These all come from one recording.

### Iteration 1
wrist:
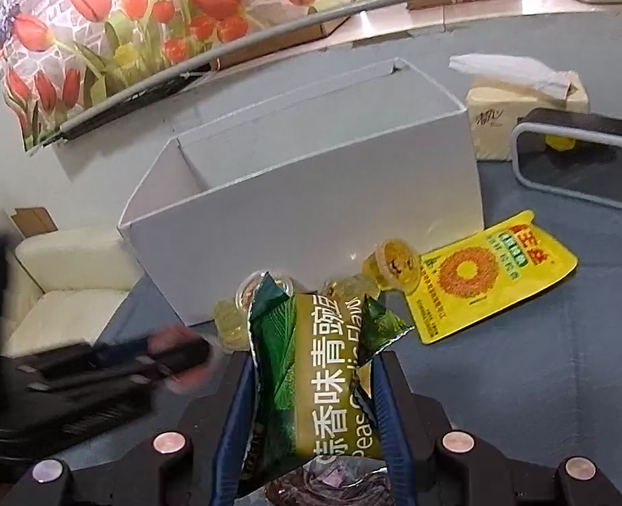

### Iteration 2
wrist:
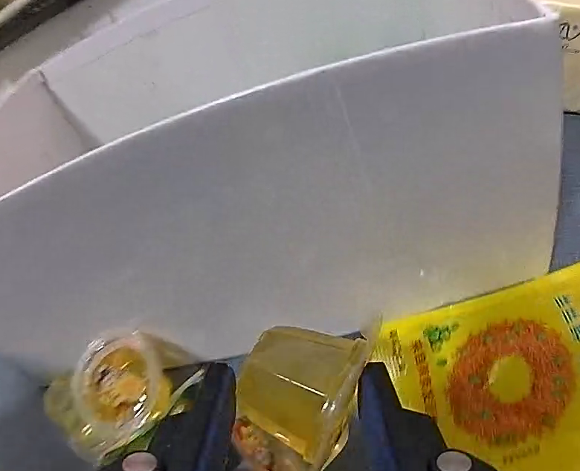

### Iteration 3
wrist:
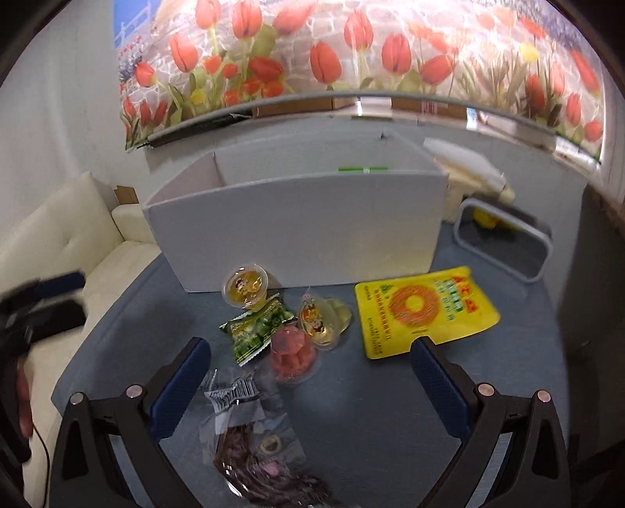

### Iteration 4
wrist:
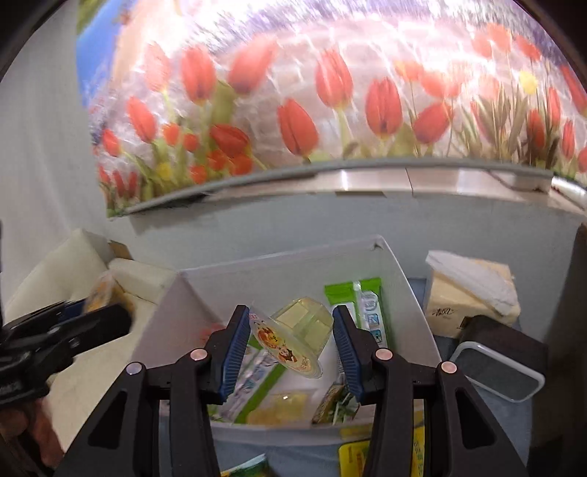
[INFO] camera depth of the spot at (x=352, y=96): 27.0 cm
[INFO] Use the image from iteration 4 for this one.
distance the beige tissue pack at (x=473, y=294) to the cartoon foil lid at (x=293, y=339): 21.6 cm
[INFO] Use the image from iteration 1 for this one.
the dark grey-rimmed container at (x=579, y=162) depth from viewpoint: 35.5 cm
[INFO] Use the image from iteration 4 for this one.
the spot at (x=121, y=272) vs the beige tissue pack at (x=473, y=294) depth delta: 70.8 cm
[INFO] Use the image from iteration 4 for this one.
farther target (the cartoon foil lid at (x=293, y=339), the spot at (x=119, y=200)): The spot at (x=119, y=200)
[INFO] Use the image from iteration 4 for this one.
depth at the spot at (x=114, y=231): 87.8 cm
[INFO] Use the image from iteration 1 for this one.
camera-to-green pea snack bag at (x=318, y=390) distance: 10.5 cm
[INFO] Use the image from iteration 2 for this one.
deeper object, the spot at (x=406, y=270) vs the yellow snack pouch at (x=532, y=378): The spot at (x=406, y=270)
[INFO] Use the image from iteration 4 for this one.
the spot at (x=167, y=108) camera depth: 35.0 cm
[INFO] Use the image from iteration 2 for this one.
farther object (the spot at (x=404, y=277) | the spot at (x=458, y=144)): The spot at (x=404, y=277)
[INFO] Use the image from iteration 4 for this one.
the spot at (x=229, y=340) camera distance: 8.6 cm
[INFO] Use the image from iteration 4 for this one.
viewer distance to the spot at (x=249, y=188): 50.2 cm
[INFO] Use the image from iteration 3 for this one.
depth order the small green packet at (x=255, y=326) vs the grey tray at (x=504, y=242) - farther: The grey tray
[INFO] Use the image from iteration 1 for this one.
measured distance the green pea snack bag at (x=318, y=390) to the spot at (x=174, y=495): 4.9 cm
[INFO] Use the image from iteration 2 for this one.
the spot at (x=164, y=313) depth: 18.3 cm
